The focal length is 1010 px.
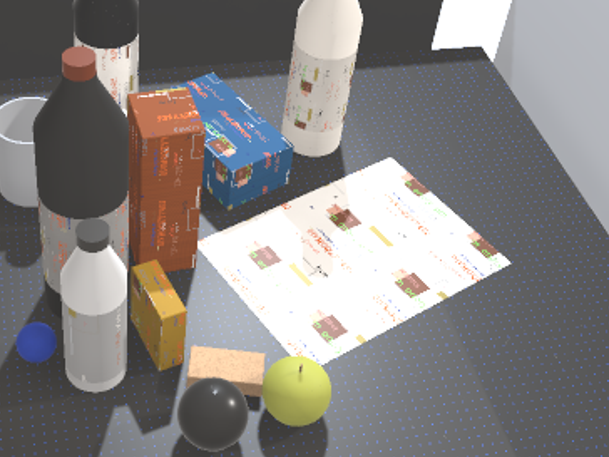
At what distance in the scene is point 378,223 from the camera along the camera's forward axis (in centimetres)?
120.6

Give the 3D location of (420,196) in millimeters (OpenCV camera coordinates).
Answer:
(141, -39, 1248)

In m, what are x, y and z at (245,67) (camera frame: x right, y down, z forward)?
(-0.082, -0.222, 1.392)

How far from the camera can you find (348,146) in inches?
51.15

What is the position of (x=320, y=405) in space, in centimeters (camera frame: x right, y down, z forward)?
(1.4, 16.5, 96.4)

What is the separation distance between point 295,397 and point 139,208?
0.825 ft

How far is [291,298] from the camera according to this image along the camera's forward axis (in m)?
1.11

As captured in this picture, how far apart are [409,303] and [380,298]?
1.22 inches

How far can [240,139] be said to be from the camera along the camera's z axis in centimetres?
118.8

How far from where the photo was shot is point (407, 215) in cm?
122.2

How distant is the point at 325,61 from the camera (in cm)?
117.3

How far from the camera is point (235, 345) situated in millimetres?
1052

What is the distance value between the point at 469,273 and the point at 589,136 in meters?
0.29

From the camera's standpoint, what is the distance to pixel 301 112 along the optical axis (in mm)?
1233

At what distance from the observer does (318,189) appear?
1.23 meters
